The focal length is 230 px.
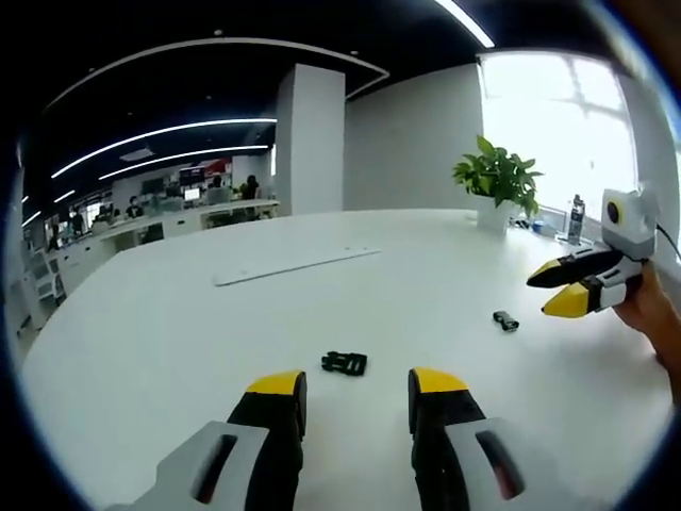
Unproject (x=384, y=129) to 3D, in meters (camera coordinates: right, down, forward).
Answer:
(0.486, -1.920, 2.721)

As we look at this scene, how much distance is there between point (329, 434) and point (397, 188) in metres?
2.99

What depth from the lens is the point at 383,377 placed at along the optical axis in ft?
0.45

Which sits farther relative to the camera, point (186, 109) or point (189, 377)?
point (186, 109)

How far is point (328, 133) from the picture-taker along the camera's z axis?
233.6cm

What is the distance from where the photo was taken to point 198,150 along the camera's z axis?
382.4 cm

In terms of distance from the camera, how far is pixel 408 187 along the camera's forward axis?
2.66 metres

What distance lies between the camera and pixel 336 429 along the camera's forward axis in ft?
0.32

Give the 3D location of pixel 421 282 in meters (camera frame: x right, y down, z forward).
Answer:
(0.093, 0.021, 0.280)

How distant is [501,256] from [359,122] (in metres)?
3.51

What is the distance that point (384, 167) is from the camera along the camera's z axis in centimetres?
288.6

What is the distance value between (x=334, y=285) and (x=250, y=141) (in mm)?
5413

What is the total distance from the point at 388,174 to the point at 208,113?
11.914ft

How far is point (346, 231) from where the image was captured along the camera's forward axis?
21.65 inches

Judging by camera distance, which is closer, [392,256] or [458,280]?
[458,280]

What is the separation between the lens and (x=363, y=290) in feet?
0.85

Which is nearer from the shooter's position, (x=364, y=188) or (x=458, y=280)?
(x=458, y=280)

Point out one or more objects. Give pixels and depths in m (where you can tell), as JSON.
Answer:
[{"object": "potted green plant", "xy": [498, 179], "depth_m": 0.619}, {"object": "bright window", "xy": [553, 128]}, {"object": "wide white table", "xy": [193, 330], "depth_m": 0.167}]
